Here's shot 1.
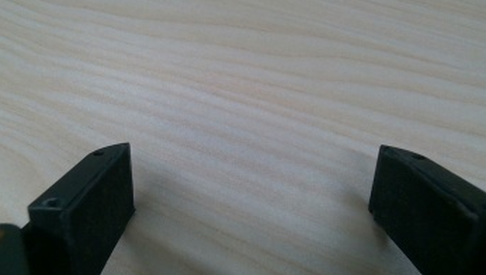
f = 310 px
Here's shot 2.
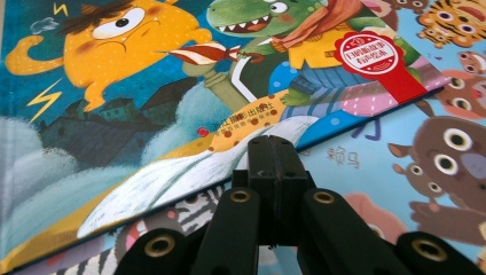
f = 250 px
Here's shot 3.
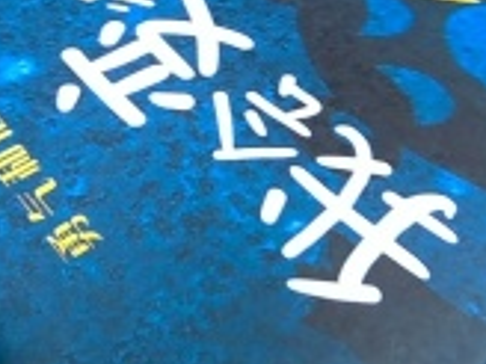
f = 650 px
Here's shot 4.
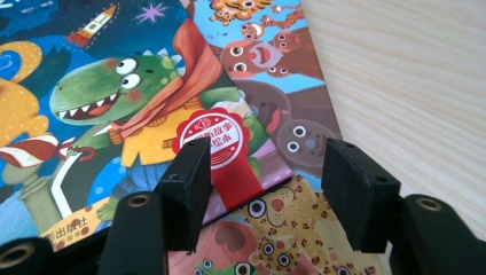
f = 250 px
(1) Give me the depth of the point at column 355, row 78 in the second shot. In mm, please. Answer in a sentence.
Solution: The depth at the point at column 355, row 78 in the second shot is 127 mm.
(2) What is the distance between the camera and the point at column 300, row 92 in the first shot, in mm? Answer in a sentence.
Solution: The depth at the point at column 300, row 92 in the first shot is 127 mm.
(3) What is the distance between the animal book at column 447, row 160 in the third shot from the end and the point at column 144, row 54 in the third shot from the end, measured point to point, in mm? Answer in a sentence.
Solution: Going straight from the animal book at column 447, row 160 in the third shot from the end to the point at column 144, row 54 in the third shot from the end covers 160 mm.
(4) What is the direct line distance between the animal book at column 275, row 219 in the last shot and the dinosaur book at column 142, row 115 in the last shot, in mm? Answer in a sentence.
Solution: The 3D distance between the animal book at column 275, row 219 in the last shot and the dinosaur book at column 142, row 115 in the last shot comes to 82 mm.
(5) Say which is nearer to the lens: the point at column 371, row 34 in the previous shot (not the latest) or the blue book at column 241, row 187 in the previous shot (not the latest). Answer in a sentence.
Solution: Of the two, the point at column 371, row 34 in the previous shot (not the latest) and the blue book at column 241, row 187 in the previous shot (not the latest), the one nearest the camera is the blue book at column 241, row 187 in the previous shot (not the latest).
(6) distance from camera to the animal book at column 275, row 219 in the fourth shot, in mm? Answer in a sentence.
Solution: Along the camera's viewing axis, the animal book at column 275, row 219 in the fourth shot is 109 mm out.
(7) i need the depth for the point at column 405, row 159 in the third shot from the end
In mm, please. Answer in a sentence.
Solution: The camera is separated from the point at column 405, row 159 in the third shot from the end by 114 mm.
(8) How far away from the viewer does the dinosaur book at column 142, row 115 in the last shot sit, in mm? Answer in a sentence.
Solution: From where the picture was taken, the dinosaur book at column 142, row 115 in the last shot is about 126 mm away.
